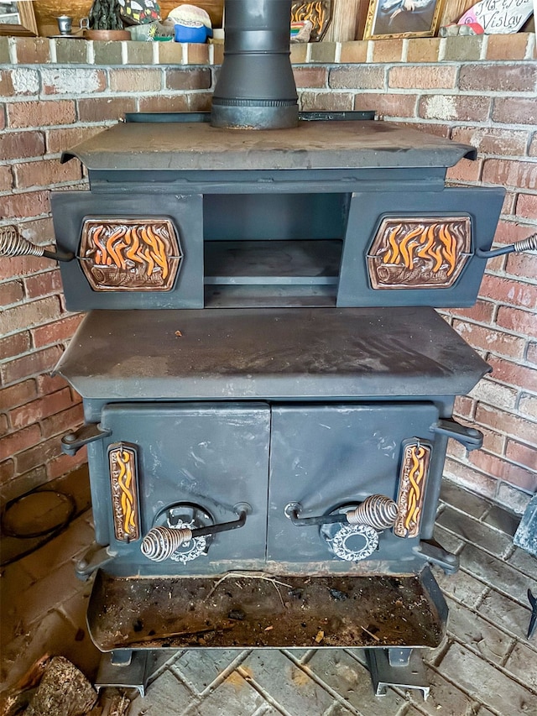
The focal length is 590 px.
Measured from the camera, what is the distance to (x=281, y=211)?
62.2 inches

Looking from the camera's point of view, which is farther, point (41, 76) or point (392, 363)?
point (41, 76)

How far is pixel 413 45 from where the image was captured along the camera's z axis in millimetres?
1686

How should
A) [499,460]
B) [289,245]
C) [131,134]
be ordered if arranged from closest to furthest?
[131,134] → [289,245] → [499,460]

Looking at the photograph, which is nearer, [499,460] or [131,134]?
[131,134]

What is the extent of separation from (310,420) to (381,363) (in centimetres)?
18

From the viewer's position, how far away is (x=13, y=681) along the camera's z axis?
136cm

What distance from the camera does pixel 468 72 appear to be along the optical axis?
1.62 m

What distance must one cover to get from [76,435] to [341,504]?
1.80 ft

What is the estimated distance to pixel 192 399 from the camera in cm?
114

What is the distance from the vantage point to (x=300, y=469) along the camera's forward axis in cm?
120

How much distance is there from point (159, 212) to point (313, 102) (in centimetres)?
97

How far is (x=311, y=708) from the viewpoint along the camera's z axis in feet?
4.33

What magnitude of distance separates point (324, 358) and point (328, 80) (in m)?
1.15

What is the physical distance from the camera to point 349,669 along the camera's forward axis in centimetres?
141

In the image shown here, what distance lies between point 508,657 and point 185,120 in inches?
62.7

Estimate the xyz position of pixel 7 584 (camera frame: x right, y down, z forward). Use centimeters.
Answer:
(-70, 61, 160)

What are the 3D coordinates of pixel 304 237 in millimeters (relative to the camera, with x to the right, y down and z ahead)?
(98, -334, 1639)

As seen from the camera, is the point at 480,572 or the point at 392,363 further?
the point at 480,572

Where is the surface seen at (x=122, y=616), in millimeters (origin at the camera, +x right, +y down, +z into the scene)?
(-311, 550, 1263)

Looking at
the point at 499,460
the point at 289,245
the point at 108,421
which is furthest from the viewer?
the point at 499,460

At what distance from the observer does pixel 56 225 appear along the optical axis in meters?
1.21

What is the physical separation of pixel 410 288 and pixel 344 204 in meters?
0.26
